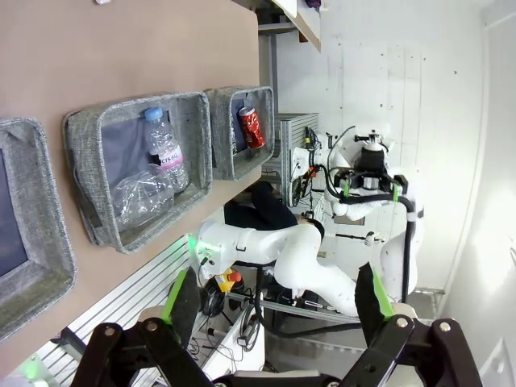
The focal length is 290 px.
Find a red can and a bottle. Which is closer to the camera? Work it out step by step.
Red can: pixel (251, 128), depth ~ 85.3 cm
Bottle: pixel (163, 148), depth ~ 50.3 cm
Comparison: 50.3 < 85.3
Closer: bottle
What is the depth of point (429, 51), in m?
2.625
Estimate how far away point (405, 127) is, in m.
3.081
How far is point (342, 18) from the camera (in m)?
2.921
